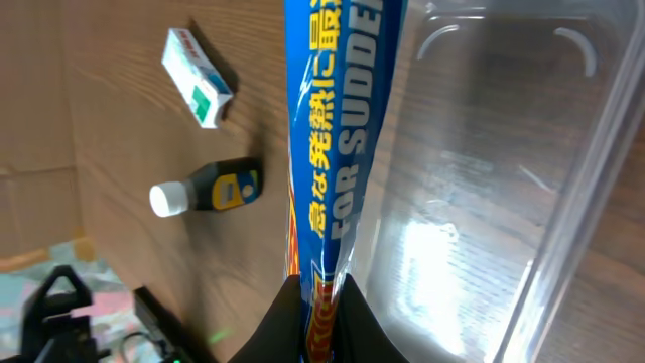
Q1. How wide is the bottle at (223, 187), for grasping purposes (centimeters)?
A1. around 4.2 centimeters

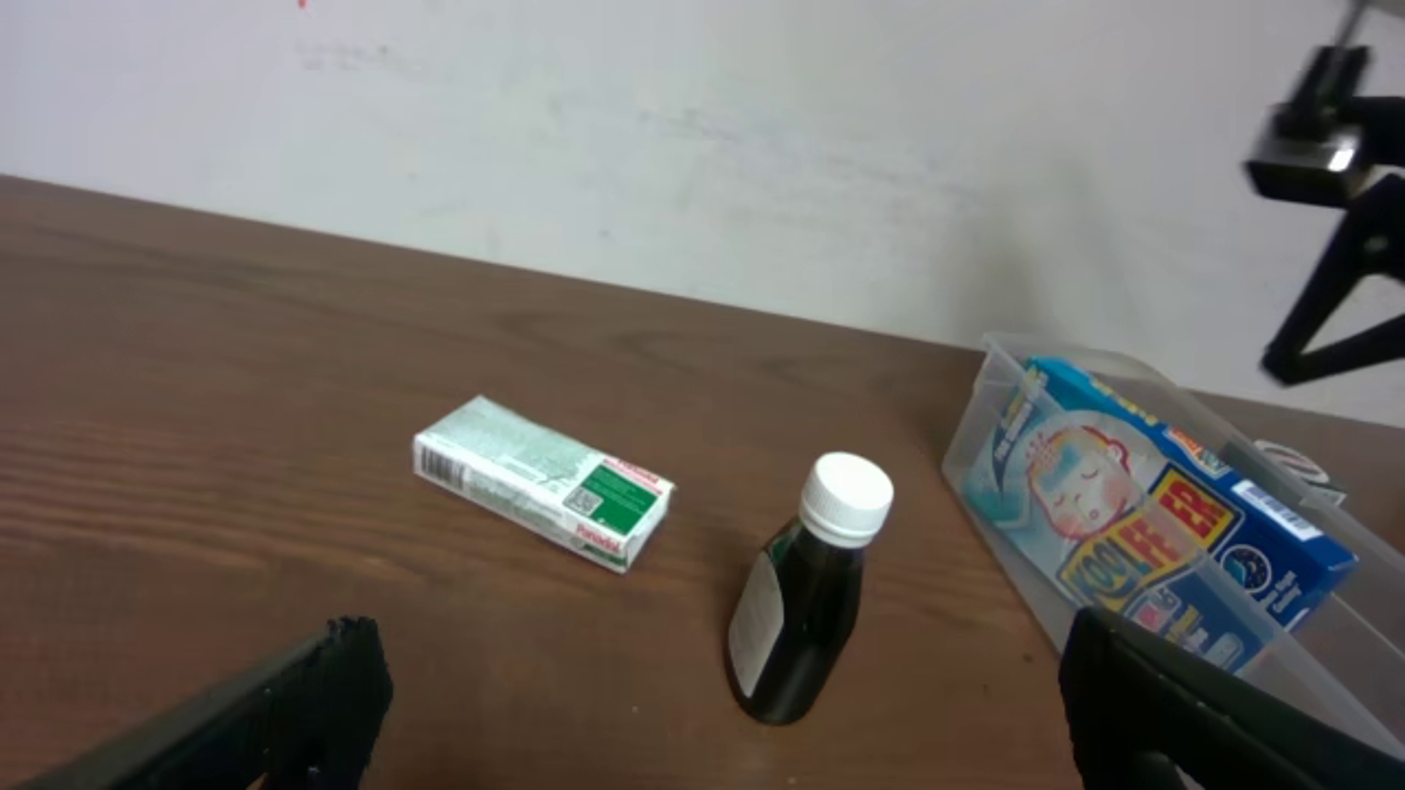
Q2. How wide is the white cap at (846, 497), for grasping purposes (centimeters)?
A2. around 2.8 centimeters

